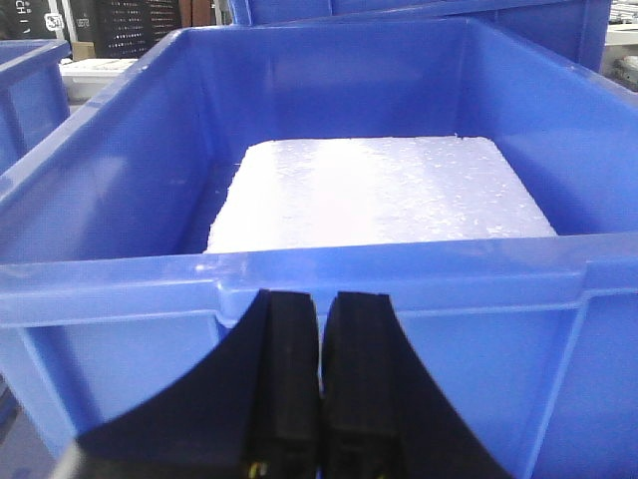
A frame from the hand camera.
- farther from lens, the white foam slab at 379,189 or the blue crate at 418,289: white foam slab
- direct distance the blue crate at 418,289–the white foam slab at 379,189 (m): 0.254
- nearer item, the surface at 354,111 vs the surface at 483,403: surface at 483,403
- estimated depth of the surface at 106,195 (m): 0.304
